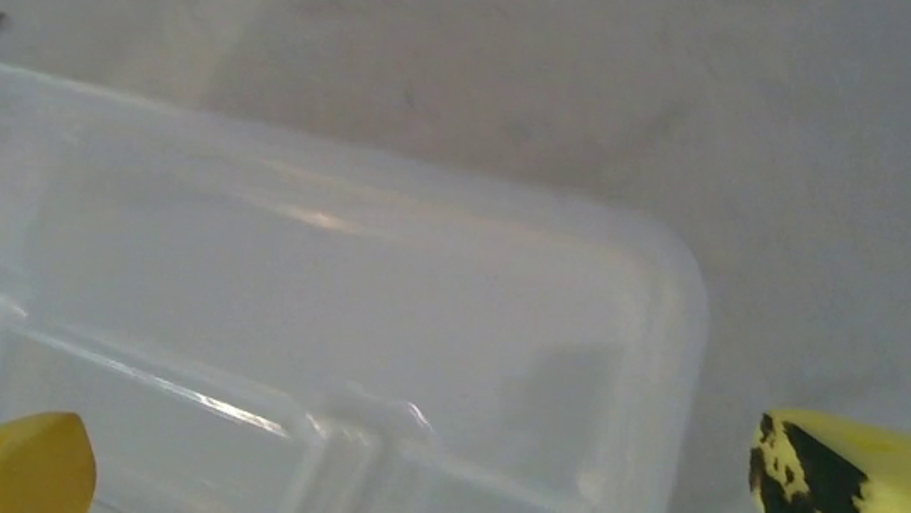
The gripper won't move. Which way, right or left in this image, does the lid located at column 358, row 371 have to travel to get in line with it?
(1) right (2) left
1
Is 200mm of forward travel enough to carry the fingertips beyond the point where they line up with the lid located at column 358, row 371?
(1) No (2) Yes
2
